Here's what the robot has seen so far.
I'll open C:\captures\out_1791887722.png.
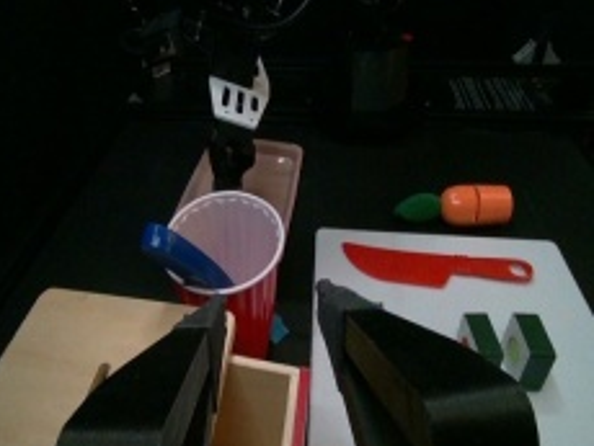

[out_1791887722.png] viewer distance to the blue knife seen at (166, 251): 23.6 centimetres
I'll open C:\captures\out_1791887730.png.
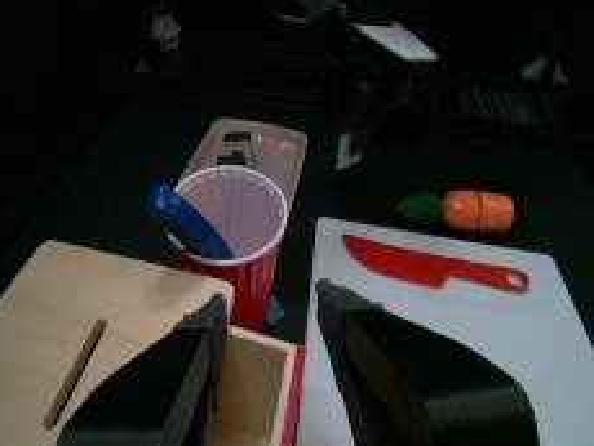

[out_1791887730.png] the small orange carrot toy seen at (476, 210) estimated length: 12.1 centimetres
